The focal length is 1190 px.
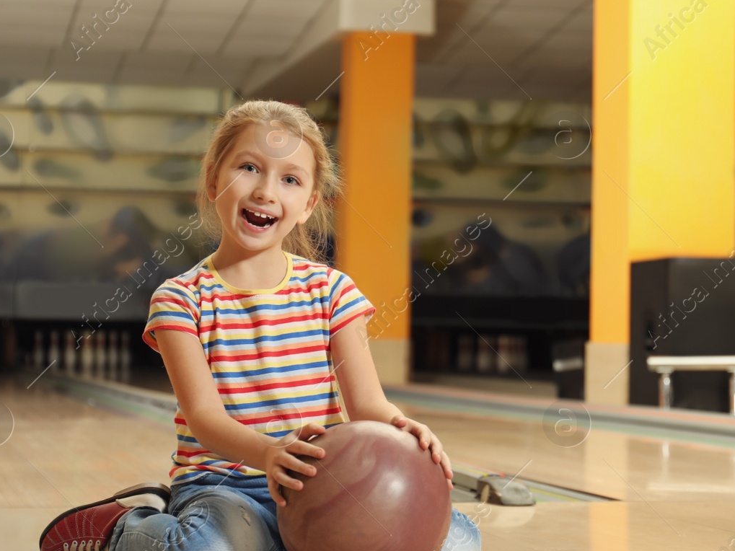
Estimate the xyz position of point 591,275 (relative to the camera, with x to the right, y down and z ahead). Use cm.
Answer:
(111, 0, 583)

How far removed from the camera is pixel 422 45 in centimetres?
957

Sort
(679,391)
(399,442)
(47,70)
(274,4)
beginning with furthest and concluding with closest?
(47,70)
(274,4)
(679,391)
(399,442)

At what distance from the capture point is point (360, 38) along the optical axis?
340 inches

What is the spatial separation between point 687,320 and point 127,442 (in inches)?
98.3

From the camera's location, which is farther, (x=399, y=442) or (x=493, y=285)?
(x=493, y=285)

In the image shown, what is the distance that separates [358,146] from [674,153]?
3762 millimetres

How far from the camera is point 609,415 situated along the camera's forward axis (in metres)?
4.74

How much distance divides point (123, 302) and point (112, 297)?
16 centimetres

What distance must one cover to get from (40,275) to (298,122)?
31.3 ft

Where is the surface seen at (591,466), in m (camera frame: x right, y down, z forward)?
(0.61, 0.52, 3.21)

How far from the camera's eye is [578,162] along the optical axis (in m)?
11.8

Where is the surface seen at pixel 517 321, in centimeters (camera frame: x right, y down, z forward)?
(145, 44, 1144)

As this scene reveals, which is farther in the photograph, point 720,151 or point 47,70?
point 47,70

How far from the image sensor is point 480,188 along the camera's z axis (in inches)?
454

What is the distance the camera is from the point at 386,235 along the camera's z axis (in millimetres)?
8957

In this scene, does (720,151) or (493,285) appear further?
(493,285)

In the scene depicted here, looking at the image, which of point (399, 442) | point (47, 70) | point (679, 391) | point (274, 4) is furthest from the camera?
point (47, 70)

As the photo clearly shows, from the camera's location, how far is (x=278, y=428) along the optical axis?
1679mm

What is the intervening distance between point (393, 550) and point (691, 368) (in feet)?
12.9

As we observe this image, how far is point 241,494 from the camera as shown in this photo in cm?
169

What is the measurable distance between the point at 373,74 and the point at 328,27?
1.58 ft

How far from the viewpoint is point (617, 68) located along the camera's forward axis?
5478 millimetres
